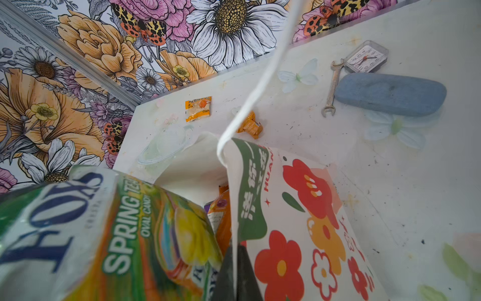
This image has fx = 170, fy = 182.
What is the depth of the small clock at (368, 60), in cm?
36.9
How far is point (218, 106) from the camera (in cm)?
55.8
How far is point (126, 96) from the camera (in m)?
0.823
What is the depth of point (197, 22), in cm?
50.8
